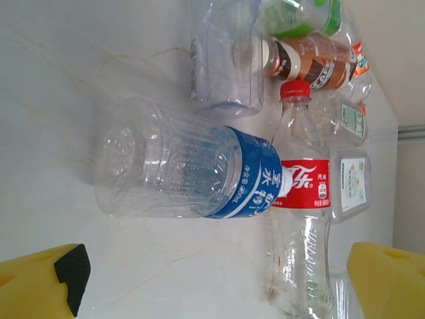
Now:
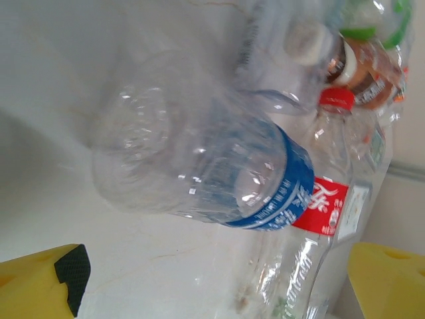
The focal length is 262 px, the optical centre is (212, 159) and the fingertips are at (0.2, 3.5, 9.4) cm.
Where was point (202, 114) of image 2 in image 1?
[157, 136]
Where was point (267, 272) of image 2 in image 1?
[285, 259]
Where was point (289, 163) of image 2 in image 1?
[244, 152]
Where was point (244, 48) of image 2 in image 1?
[192, 78]
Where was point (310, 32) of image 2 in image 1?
[247, 45]
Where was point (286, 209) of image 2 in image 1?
[258, 190]
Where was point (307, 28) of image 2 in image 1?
[243, 44]
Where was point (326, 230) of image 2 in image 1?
[319, 203]
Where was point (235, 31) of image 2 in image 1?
[184, 67]
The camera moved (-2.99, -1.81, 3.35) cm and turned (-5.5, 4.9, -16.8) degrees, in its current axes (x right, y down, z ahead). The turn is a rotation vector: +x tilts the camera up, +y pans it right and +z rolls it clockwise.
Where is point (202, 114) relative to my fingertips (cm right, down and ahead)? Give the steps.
Match in image 1: (157, 136)
Lens distortion: small
Corrected for the turn = (157, 136) rotated by (5.5, -4.9, 16.8) degrees = (146, 91)
Shift in x = 146 - 202 = -56 px
Pixels from centre = 146 - 212 = -66 px
Depth = (focal length * move right - pixels from centre * move ahead) / shift = (262 * (-2.99) - (-66) * 3.35) / (-56) = (-783.38 - (-221.1)) / (-56) = -562.28 / (-56) = 10.0 cm
Right of the camera = (x - centre x) * depth / focal length = (202 - 212) * 10.0 / 262 = -0.4 cm
Down from the camera = (y - centre y) * depth / focal length = (114 - 159) * 10.0 / 262 = -1.7 cm
From the fingertips = (right, down, depth) - fingertips = (-0.4, -1.7, 10.0) - (0.2, 3.5, 9.4) = (-0.6, -5.2, 0.6) cm
If I closed now, would that point be between the fingertips? no
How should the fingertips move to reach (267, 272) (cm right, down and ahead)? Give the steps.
Match in image 1: (285, 259)
Lens distortion: small
Corrected for the turn = (285, 259) rotated by (5.5, -4.9, 16.8) degrees = (233, 243)
Shift in x = 233 - 267 = -34 px
Pixels from centre = 233 - 212 = 21 px
Depth = (focal length * move right - pixels from centre * move ahead) / shift = (262 * (-2.99) - 21 * 3.35) / (-34) = (-783.38 - 70.35) / (-34) = -853.73 / (-34) = 25.1 cm
Right of the camera = (x - centre x) * depth / focal length = (267 - 212) * 25.1 / 262 = 5.3 cm
Down from the camera = (y - centre y) * depth / focal length = (272 - 159) * 25.1 / 262 = 10.8 cm
From the fingertips = (right, down, depth) - fingertips = (5.3, 10.8, 25.1) - (0.2, 3.5, 9.4) = (5.1, 7.3, 15.7) cm
If I closed now, would that point be between the fingertips? no
